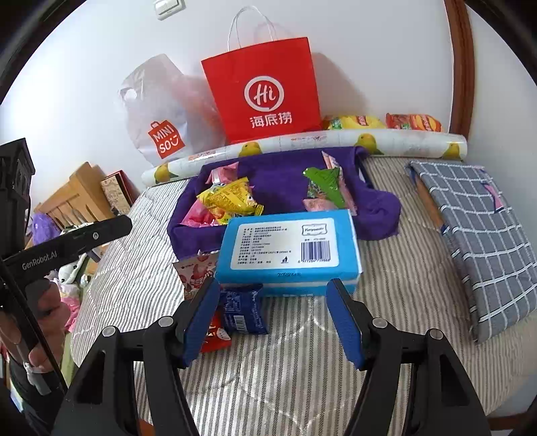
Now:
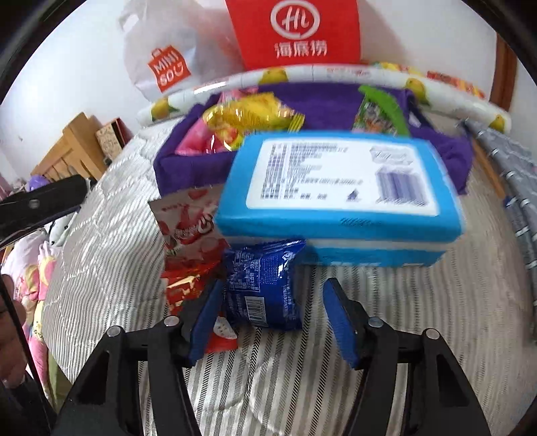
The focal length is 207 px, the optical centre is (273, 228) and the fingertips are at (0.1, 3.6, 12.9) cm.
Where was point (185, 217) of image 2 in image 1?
[196, 272]
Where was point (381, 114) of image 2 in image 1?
[321, 189]
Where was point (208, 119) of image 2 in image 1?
[203, 200]
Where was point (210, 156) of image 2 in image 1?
[207, 228]
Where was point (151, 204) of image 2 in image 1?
[175, 264]
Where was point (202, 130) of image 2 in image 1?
[200, 208]
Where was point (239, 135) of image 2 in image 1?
[225, 213]
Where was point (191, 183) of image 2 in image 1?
[196, 247]
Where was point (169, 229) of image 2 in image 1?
[186, 279]
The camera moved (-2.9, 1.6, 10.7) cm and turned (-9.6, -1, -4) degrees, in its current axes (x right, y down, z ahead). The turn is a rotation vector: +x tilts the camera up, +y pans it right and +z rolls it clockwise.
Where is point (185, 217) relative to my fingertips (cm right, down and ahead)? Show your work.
In image 1: (196, 272)
Lens distortion: too large to triangulate
Estimated depth ≈ 15.2 cm
Right of the camera ≈ -6.9 cm
Down from the camera ≈ -0.8 cm
Offset = (right, down, depth) - fingertips = (-6.9, -0.8, 15.2) - (0.1, 3.6, 12.9) = (-7.0, -4.4, 2.3) cm
Would the fingertips close on that exact spot? no
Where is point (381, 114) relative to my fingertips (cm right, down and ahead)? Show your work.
In image 1: (321, 189)
Lens distortion: too large to triangulate
Estimated depth ≈ 16.0 cm
Right of the camera ≈ 10.6 cm
Down from the camera ≈ -11.2 cm
Offset = (right, down, depth) - fingertips = (10.6, -11.2, 16.0) - (0.1, 3.6, 12.9) = (10.5, -14.8, 3.1) cm
Would the fingertips close on that exact spot? no
